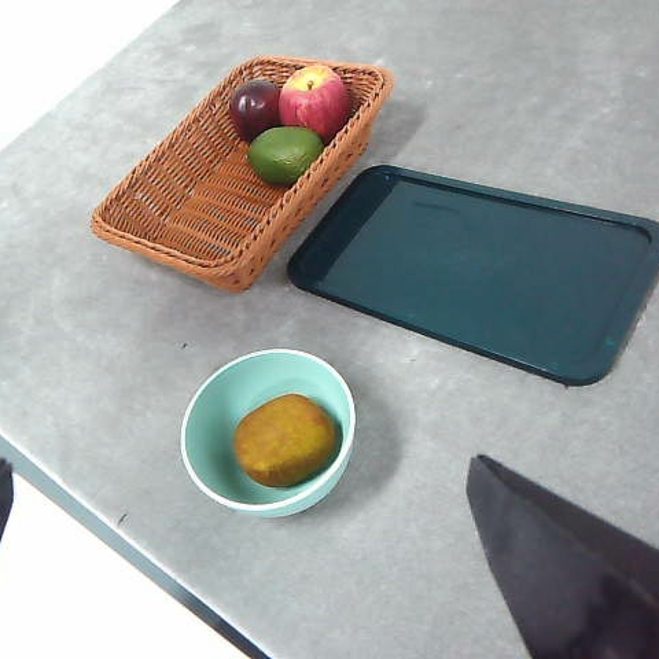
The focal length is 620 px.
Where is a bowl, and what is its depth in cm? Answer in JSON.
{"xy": [254, 378], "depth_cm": 45.7}
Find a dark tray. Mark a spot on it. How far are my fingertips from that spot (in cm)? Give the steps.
Where the fingertips would meet: pixel (245, 476), depth ≈ 12.3 cm
Dark tray: pixel (529, 282), depth ≈ 47.7 cm
Forward = object depth − fingertip depth = 47.7 − 12.3 = 35.4 cm
Right of the fingertips ≈ 22.1 cm
Down from the fingertips ≈ -6.5 cm
Straight-line distance = √(forward² + right² + down²) = √(35.4² + 22.1² + (-6.5)²) = 42.2 cm
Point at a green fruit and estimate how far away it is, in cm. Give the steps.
Location: (282, 151)
Edge pixels: (259, 175), (307, 128)
Apparent size = √((307 − 259)² + (175 − 128)²) = 67 px
Real size ≈ 6.2 cm
Depth = focal length × real size ÷ apparent size = 620 × 6.2 ÷ 67 = 57.4 cm
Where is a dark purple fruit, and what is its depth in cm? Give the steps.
Location: (254, 113)
Edge pixels: (229, 111), (278, 111)
Apparent size = 278 − 229 = 49 px
Real size ≈ 5.2 cm
Depth = focal length × real size ÷ apparent size = 620 × 5.2 ÷ 49 = 65.8 cm
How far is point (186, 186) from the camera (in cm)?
65.7
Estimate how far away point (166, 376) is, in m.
0.53
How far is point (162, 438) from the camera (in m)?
0.49
